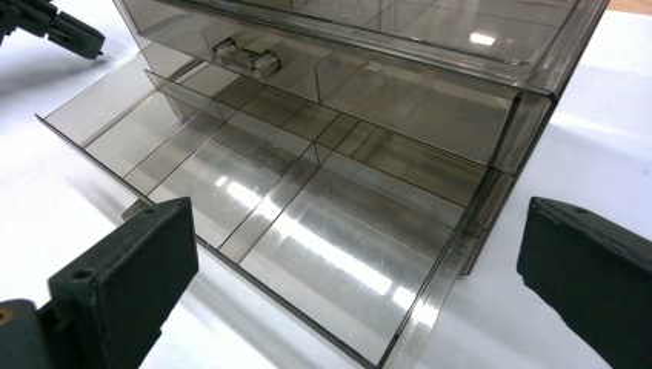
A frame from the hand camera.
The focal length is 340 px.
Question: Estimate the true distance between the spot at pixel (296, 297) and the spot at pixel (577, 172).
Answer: In the real scene, the spot at pixel (296, 297) and the spot at pixel (577, 172) are separated by 17.6 centimeters, point to point.

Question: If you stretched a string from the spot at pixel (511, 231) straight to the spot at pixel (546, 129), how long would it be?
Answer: From the spot at pixel (511, 231) to the spot at pixel (546, 129) it is 9.0 centimeters.

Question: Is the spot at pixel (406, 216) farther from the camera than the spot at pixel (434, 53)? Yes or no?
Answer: Yes.

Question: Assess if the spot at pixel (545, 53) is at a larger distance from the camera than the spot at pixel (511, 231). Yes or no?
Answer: No.

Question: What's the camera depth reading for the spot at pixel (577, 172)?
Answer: From where the picture was taken, the spot at pixel (577, 172) is about 19.4 centimeters away.

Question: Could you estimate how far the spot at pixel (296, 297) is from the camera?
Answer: Looking through the camera, the spot at pixel (296, 297) is about 16.4 centimeters away.

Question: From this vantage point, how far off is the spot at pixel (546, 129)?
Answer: Seen from the camera, the spot at pixel (546, 129) lies at a depth of 21.9 centimeters.

